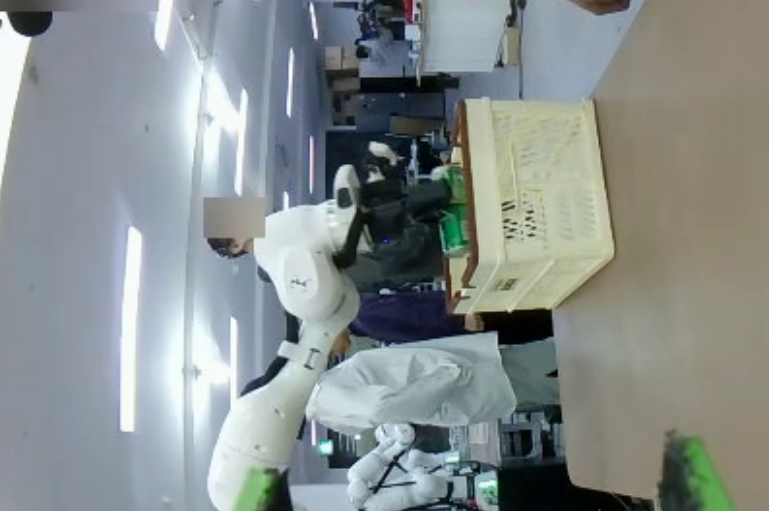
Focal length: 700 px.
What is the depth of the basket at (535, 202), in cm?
99.7
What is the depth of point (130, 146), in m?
3.342
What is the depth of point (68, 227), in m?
2.650
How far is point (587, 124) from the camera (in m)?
1.010
